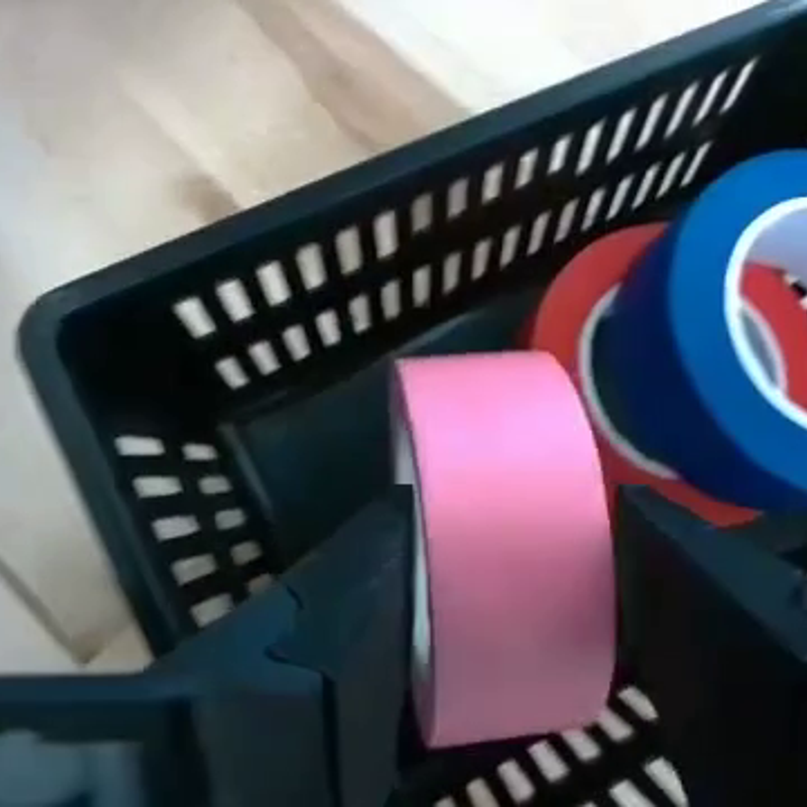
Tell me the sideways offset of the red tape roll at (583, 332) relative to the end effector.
Roughly 13 millimeters to the right.
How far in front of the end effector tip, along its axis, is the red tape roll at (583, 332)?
The red tape roll at (583, 332) is 39 millimeters ahead.
